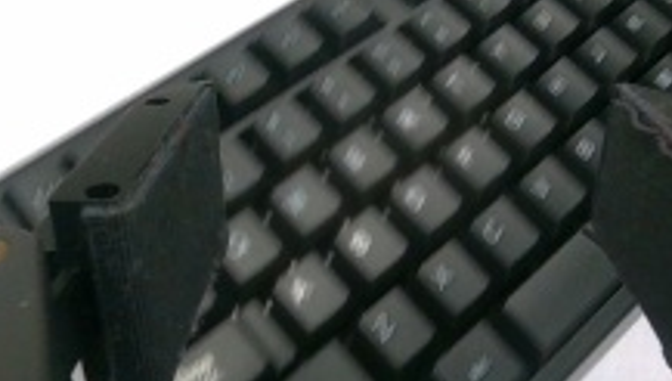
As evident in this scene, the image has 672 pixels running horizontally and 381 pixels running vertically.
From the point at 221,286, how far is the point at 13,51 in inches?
4.26

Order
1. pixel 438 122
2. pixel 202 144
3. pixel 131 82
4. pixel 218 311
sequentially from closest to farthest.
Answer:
pixel 202 144 < pixel 218 311 < pixel 438 122 < pixel 131 82

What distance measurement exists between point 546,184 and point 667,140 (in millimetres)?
81

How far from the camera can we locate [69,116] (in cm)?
19.9

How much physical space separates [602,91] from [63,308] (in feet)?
0.534

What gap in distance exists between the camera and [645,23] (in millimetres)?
200

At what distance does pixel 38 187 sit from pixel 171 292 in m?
0.091

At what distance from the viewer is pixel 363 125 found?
18.2 centimetres

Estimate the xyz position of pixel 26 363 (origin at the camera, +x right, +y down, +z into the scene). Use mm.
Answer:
(-28, 16, 62)

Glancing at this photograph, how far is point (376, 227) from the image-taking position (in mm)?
164

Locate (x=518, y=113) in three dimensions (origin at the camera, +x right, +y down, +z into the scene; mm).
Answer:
(50, -21, 182)

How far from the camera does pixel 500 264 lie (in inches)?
6.42

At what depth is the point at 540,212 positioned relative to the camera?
17.0 centimetres

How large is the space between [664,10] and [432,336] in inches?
5.15

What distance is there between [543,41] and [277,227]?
0.096 metres

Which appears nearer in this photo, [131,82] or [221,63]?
[221,63]

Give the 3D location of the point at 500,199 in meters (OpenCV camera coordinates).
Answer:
(0.042, 0.002, 0.170)

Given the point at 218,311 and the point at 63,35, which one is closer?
the point at 218,311

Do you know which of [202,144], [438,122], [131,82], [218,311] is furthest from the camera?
[131,82]

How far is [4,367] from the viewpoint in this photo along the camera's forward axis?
6.2 cm

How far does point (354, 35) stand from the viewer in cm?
19.4

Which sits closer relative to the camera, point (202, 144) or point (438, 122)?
point (202, 144)

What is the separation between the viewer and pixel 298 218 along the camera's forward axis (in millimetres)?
164
